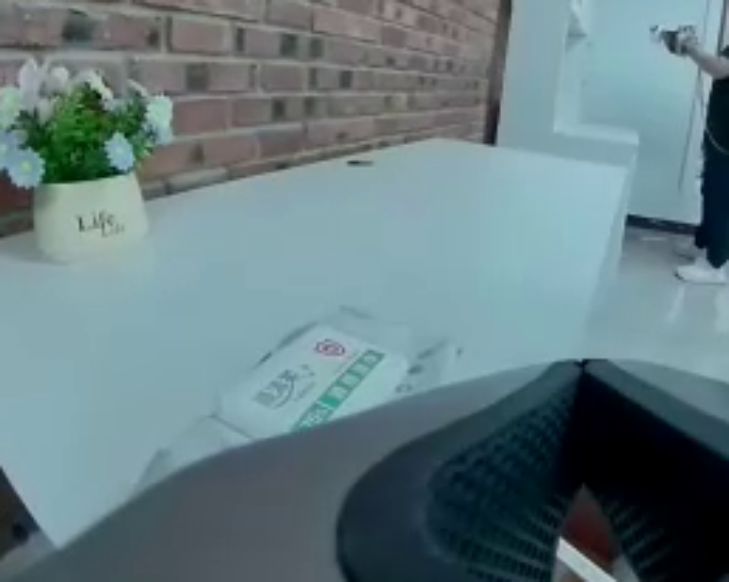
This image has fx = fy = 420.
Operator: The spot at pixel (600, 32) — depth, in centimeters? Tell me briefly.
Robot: Measured from the camera, the spot at pixel (600, 32) is 206.9 centimeters away.
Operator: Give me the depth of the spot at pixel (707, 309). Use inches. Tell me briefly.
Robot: The spot at pixel (707, 309) appears at a camera distance of 60.1 inches.
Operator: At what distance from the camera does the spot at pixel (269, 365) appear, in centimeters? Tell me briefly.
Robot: The camera is separated from the spot at pixel (269, 365) by 23.6 centimeters.
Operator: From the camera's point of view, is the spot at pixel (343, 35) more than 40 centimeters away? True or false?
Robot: true
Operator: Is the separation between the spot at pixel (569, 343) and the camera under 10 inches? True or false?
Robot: false
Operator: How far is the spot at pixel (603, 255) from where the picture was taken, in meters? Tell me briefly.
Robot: The z-distance from the camera to the spot at pixel (603, 255) is 0.492 meters.
